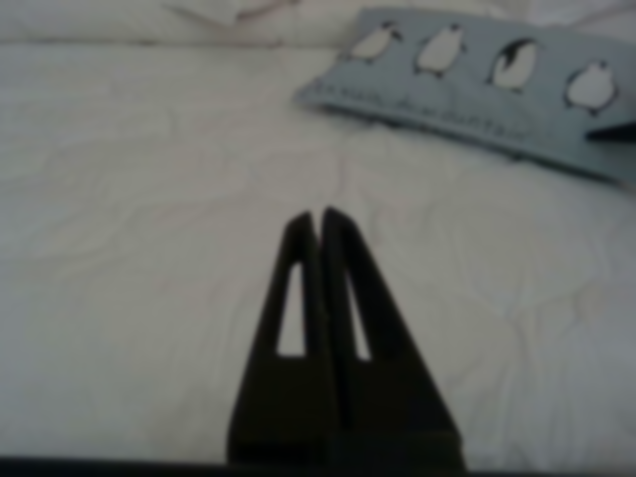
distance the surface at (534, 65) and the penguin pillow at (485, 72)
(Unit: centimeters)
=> Around 7.3 cm.
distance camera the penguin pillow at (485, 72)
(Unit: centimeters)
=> Around 70.2 cm.
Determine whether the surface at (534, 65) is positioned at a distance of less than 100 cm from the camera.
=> Yes.
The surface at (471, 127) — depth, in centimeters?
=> Around 70.7 cm.
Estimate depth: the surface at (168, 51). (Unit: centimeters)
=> Around 94.2 cm.
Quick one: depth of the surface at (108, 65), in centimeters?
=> Around 84.9 cm.
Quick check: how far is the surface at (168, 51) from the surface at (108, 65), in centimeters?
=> Around 14.6 cm.
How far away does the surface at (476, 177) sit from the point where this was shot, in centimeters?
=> Around 67.1 cm.
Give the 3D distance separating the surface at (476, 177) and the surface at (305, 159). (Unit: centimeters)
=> Around 25.9 cm.
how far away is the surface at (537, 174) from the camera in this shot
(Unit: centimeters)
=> Around 70.0 cm.
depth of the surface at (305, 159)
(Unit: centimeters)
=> Around 65.1 cm.
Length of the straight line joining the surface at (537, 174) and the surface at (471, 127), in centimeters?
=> Around 12.5 cm.
